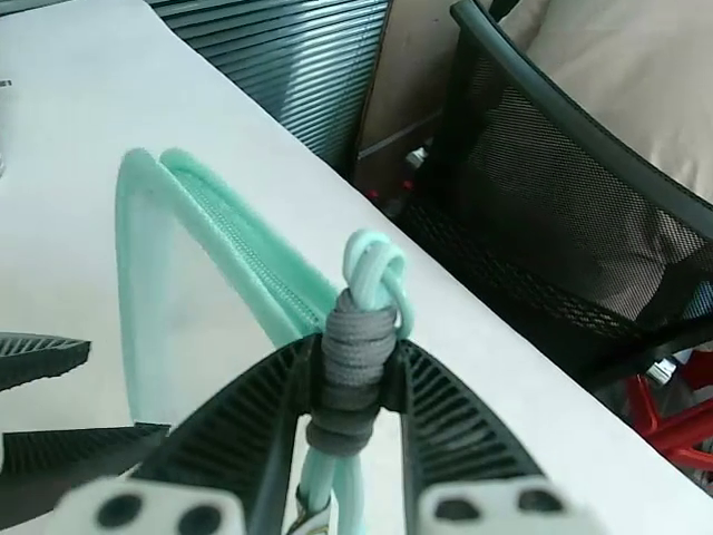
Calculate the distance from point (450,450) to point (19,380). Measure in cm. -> 22.1 cm
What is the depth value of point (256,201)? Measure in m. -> 0.536 m
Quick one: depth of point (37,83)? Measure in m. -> 0.546 m
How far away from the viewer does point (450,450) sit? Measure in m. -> 0.090 m
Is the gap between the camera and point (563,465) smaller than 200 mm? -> no
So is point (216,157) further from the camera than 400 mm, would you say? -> yes
